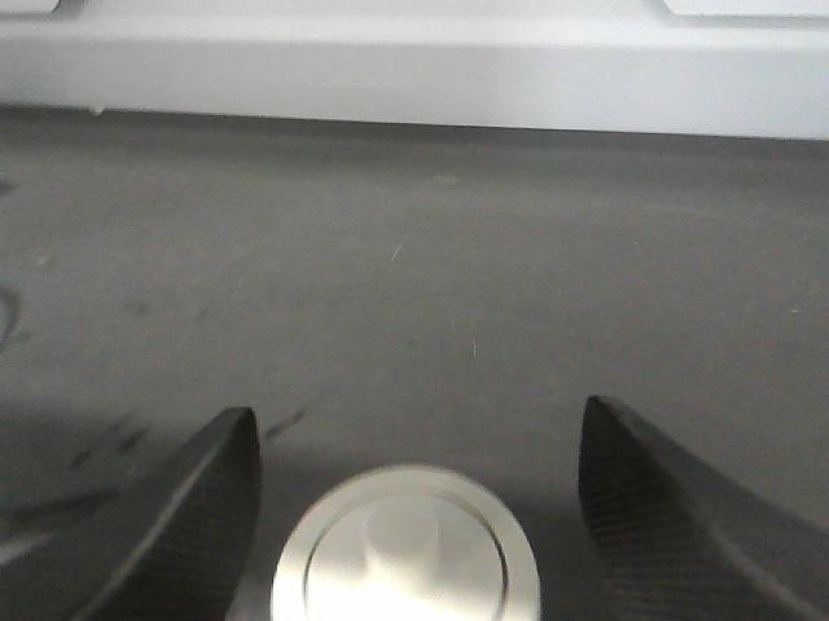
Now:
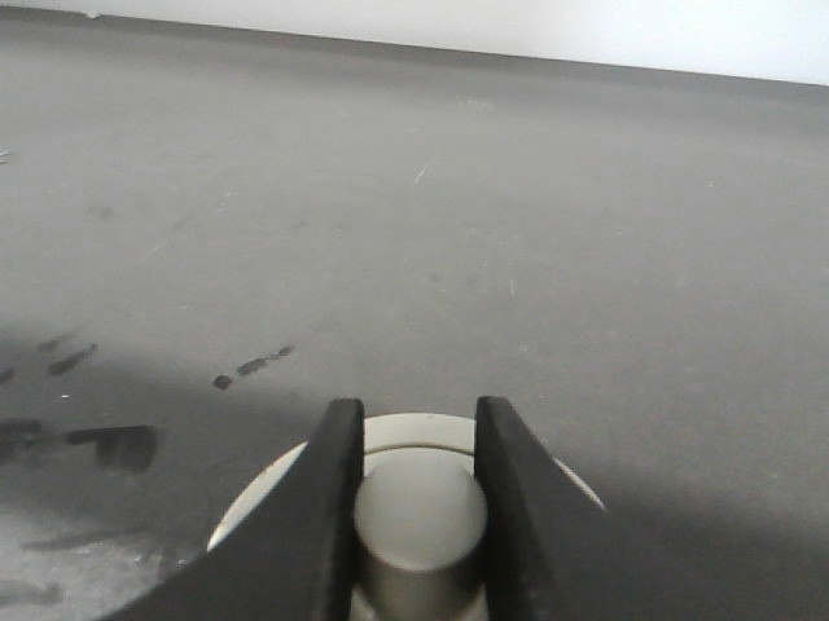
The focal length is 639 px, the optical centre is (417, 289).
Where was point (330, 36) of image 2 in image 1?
[313, 117]
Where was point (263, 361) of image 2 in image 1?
[282, 426]
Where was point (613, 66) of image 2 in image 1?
[561, 129]
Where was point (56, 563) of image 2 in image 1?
hidden
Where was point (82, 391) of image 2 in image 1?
[146, 462]
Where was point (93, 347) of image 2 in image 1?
[149, 426]
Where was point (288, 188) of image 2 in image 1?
[288, 272]
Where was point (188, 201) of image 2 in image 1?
[207, 291]
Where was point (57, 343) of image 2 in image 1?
[121, 425]
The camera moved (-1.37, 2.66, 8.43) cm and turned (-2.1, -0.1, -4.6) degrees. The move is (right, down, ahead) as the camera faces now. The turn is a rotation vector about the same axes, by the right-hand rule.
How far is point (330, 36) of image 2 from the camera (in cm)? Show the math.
In image 1: (313, 117)
Lens distortion: small
With the camera's turn undone = (313, 117) rotated by (2.1, 0.1, 4.6) degrees = (328, 84)
Parallax in y = 84 - 36 = 48 px
Pixels from centre = 84 - 289 = -205 px
Depth = (focal length × move down - pixels from centre × move ahead) / parallax = (639 × 2.66 - (-205) × 8.43) / 48 = (1699.74 - (-1728.15)) / 48 = 3427.89 / 48 = 71.4 cm
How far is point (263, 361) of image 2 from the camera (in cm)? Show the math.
In image 1: (282, 426)
Lens distortion: small
With the camera's turn undone = (282, 426) rotated by (2.1, 0.1, 4.6) degrees = (275, 391)
Parallax in y = 391 - 361 = 30 px
Pixels from centre = 391 - 289 = 102 px
Depth = (focal length × move down - pixels from centre × move ahead) / parallax = (639 × 2.66 - 102 × 8.43) / 30 = (1699.74 - 859.86) / 30 = 839.88 / 30 = 28.0 cm
